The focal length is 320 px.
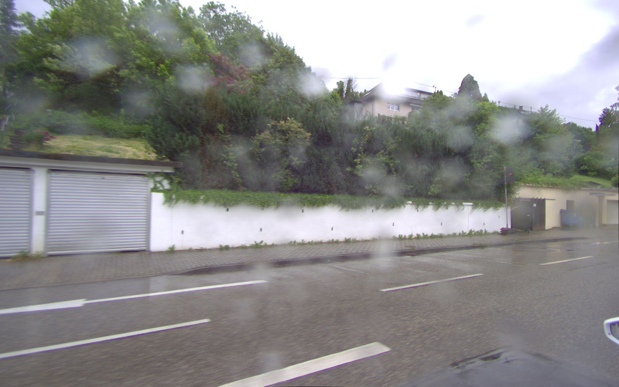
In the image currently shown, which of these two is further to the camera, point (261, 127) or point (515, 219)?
point (515, 219)

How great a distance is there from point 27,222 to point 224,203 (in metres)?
4.91

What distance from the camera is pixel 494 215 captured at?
17.5 metres

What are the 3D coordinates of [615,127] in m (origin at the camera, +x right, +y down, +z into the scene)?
(65.12, -14.00, 68.15)

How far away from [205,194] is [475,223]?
1386 cm

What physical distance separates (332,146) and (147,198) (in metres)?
6.88

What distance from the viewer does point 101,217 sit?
28.6ft

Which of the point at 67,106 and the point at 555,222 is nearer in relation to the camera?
the point at 67,106

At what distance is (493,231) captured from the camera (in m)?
16.9

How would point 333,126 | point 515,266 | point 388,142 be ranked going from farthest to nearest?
point 388,142, point 333,126, point 515,266

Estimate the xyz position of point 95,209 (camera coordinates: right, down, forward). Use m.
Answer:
(-5.94, 0.35, 8.70)

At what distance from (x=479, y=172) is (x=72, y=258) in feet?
58.7

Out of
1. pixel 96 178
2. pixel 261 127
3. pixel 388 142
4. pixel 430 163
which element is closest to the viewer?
pixel 96 178

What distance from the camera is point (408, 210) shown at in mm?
14314

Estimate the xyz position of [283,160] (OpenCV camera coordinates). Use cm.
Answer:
(-103, -123, 1144)

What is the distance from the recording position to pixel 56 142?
14.9m

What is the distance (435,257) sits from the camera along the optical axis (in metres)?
15.0

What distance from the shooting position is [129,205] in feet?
29.9

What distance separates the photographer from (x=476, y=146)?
54.4 feet

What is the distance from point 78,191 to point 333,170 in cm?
833

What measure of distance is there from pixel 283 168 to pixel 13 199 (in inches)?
289

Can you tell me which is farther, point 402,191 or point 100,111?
point 100,111

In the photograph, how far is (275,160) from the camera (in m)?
11.4
